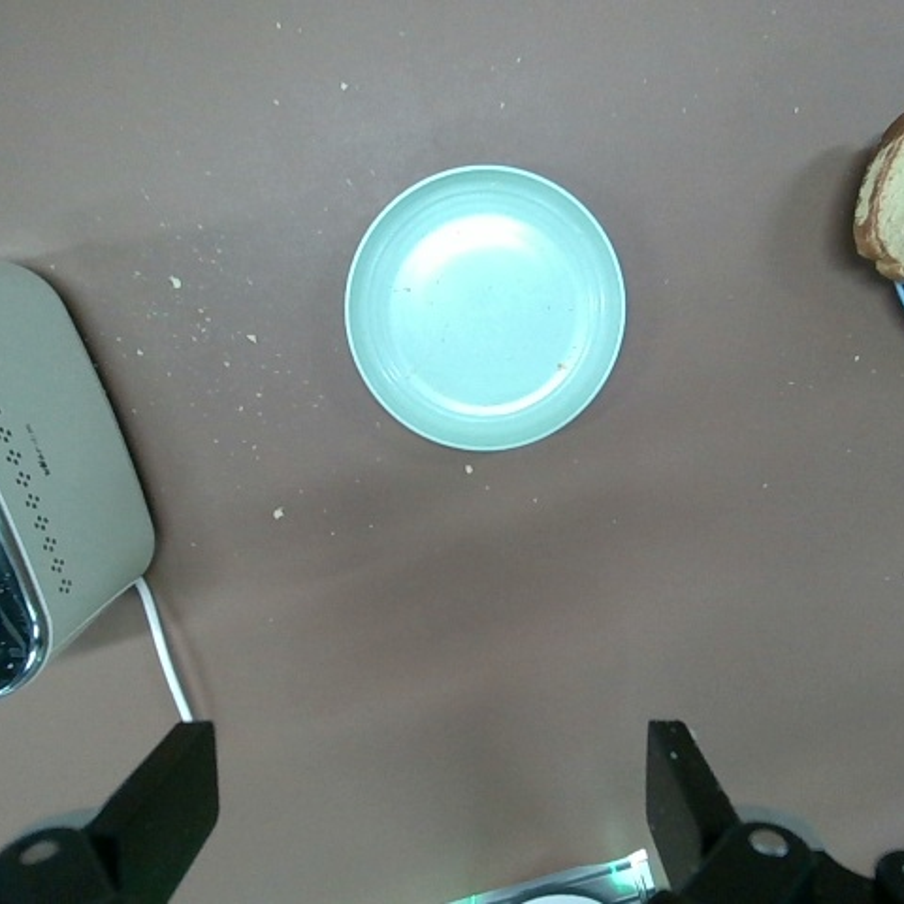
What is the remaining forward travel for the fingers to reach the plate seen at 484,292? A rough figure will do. 38 centimetres
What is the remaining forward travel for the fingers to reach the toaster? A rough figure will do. 22 centimetres
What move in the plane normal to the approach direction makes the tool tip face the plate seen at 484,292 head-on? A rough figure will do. right: 1 centimetre; up: 15 centimetres
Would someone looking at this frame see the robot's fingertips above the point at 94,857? yes
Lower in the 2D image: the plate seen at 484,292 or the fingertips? the fingertips
